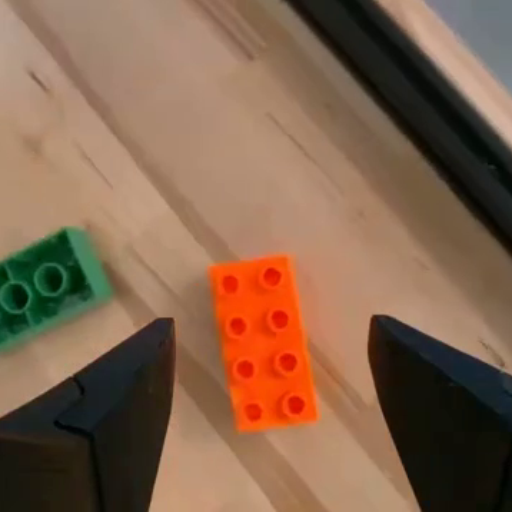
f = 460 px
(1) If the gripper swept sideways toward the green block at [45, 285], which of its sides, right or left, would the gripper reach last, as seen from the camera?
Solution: Left
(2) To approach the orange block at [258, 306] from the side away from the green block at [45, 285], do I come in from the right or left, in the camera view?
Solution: Right
